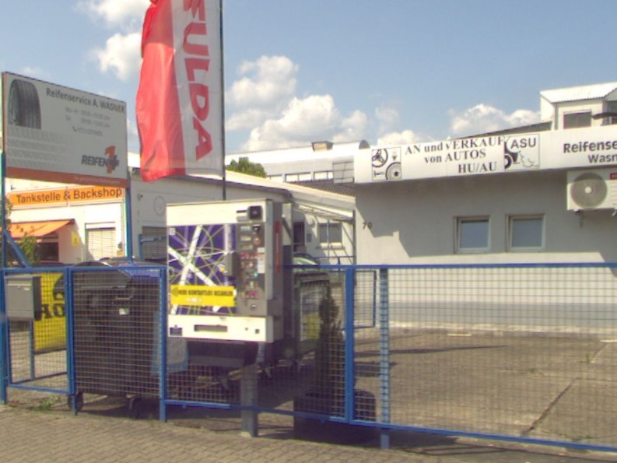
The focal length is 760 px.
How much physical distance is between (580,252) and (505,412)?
7.38 m

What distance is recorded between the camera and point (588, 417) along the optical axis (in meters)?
7.00

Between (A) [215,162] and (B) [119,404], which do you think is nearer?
(B) [119,404]

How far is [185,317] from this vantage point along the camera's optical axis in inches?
234

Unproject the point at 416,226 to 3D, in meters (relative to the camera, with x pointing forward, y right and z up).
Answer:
(15.26, 2.08, 0.08)

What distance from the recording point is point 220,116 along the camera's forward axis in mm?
11211

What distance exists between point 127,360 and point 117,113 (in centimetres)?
343

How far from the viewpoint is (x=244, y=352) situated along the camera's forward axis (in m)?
5.75

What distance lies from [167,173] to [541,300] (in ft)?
24.3

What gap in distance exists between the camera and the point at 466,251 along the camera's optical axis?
14.9 metres

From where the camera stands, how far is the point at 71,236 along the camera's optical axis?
95.4 ft

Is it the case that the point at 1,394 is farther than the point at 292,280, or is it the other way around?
the point at 1,394

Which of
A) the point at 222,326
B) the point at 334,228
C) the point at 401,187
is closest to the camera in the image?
the point at 222,326

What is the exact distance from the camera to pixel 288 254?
237 inches

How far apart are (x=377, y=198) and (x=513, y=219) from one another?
2635 mm

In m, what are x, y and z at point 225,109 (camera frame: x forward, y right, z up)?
(11.28, -1.25, 1.73)

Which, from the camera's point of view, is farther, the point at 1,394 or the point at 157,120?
the point at 157,120

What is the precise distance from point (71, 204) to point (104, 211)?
67.1 inches

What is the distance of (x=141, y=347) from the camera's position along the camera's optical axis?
21.5 feet

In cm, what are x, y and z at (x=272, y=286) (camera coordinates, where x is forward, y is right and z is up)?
(567, -28, -40)

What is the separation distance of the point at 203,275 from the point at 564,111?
74.7 m

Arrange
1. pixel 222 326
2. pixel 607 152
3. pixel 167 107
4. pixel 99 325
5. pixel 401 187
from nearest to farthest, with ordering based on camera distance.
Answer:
pixel 222 326 → pixel 99 325 → pixel 167 107 → pixel 607 152 → pixel 401 187

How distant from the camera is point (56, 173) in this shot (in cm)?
799
